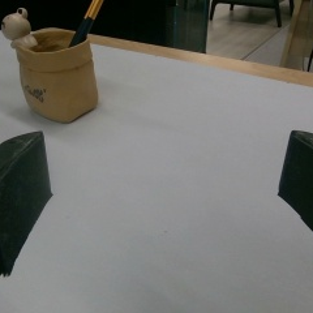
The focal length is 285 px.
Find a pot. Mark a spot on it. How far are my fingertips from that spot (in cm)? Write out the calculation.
Where the fingertips would meet: pixel (171, 172), depth ≈ 11.2 cm
Pot: pixel (57, 72), depth ≈ 26.8 cm
Ahead = object depth − fingertip depth = 26.8 − 11.2 = 15.6 cm
Right of the fingertips ≈ -9.5 cm
Down from the fingertips ≈ -8.6 cm
Straight-line distance = √(ahead² + right² + down²) = √(15.6² + (-9.5)² + (-8.6)²) = 20.2 cm
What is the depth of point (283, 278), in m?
0.160
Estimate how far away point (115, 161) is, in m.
0.253
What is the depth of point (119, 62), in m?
0.445
